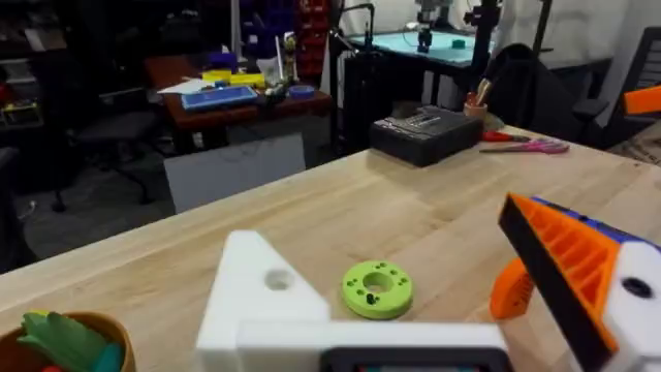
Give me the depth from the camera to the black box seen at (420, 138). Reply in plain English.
The black box seen at (420, 138) lies at roughly 79.0 cm from the camera.
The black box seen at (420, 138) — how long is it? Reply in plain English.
In the real world, the longest dimension of the black box seen at (420, 138) is about 26.4 cm.
